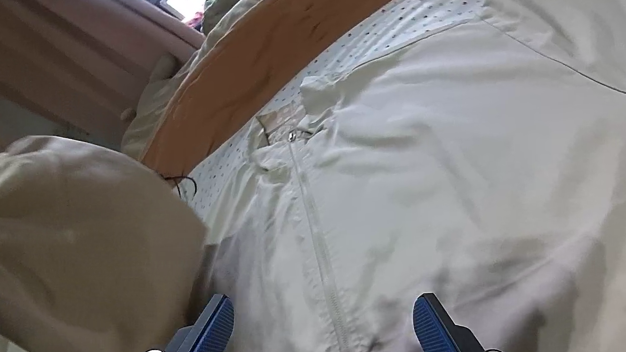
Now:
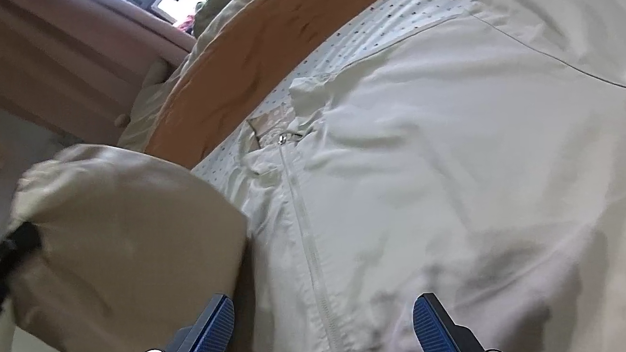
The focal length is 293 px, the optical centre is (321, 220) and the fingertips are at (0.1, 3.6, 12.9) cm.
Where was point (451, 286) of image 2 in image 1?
[460, 283]
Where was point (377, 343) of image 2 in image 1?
[386, 339]
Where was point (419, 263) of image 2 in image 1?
[430, 260]
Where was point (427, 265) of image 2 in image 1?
[437, 262]
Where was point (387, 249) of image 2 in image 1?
[397, 246]
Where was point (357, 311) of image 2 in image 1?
[367, 307]
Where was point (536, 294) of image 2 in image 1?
[541, 292]
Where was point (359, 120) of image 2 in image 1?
[370, 120]
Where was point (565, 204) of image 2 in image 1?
[573, 205]
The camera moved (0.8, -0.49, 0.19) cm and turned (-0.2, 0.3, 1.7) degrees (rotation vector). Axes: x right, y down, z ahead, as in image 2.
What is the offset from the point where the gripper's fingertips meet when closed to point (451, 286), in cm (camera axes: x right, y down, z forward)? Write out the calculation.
Same point in image 1: (460, 283)
Lens distortion: too large to triangulate
Depth by eye: about 17.0 cm
Right of the camera: about 8.2 cm
Down from the camera: about 4.2 cm
Offset = (right, down, depth) - fingertips = (8.2, 4.2, 17.0) - (0.1, 3.6, 12.9) = (8.1, 0.6, 4.1) cm
Between the fingers? no
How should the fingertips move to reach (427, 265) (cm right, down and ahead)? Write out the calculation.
Same point in image 1: (437, 262)
Lens distortion: small
Without the rotation = (437, 262) rotated by (0.2, -0.3, -1.7) degrees = (436, 257)
Shift in x = 436 - 427 = 9 px, too small to triangulate
Depth by eye: about 19.0 cm
Right of the camera: about 7.2 cm
Down from the camera: about 3.1 cm
Offset = (right, down, depth) - fingertips = (7.2, 3.1, 19.0) - (0.1, 3.6, 12.9) = (7.1, -0.5, 6.1) cm
Between the fingers? no
